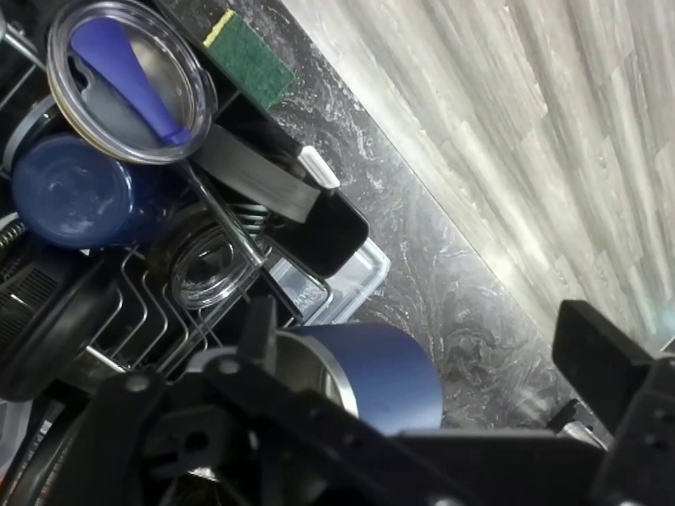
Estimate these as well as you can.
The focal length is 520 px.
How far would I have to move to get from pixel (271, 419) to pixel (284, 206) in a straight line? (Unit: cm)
about 20.0 cm
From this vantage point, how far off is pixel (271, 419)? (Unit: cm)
about 9.1 cm
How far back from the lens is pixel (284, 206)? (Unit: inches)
about 11.1 in
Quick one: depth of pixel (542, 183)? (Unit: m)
about 2.537 m
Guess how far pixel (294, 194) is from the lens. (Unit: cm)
about 28.3 cm
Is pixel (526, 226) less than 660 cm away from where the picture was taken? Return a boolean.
true
